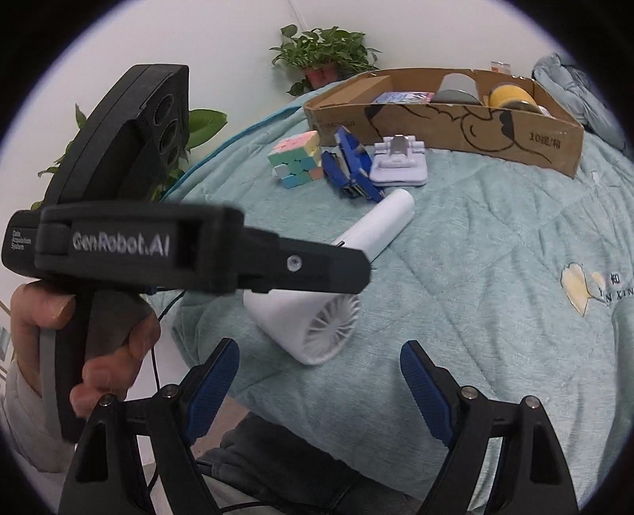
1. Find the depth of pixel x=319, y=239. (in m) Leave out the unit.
0.232
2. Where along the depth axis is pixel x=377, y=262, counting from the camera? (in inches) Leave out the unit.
7.5
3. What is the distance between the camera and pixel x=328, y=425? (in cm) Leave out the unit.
13.0
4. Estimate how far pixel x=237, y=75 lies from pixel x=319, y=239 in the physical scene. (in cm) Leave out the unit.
92.5
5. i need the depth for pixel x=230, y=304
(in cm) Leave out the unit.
21.4
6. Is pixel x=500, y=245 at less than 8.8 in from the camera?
Yes.
